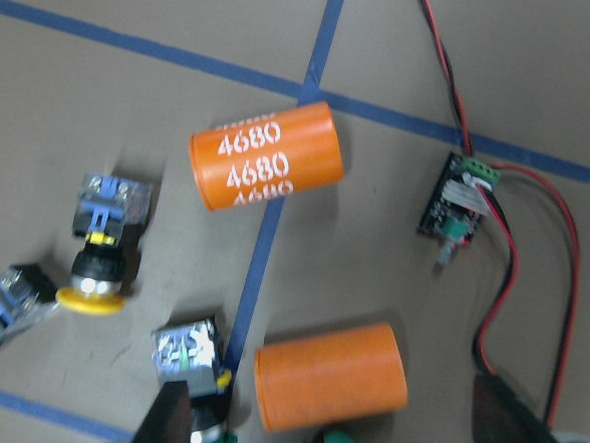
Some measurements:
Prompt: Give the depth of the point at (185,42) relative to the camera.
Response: Close to 295 mm.

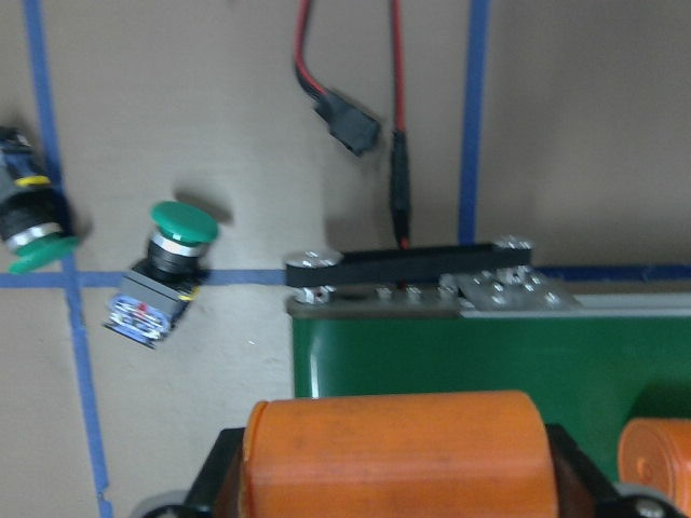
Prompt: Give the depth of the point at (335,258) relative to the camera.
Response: Close to 231 mm.

